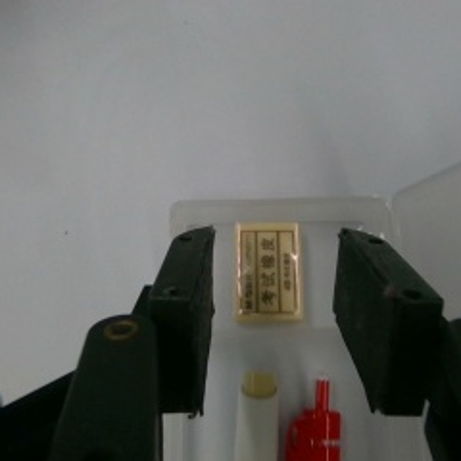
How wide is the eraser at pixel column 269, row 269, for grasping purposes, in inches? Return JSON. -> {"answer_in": 0.8}
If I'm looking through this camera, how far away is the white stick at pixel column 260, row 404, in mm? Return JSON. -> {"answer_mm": 125}
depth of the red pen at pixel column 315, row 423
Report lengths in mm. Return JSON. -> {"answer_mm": 124}
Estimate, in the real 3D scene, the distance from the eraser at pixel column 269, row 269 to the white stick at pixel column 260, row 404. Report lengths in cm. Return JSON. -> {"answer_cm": 4.1}
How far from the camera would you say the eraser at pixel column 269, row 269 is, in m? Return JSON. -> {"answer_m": 0.135}
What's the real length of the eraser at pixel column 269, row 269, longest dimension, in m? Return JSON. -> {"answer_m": 0.031}
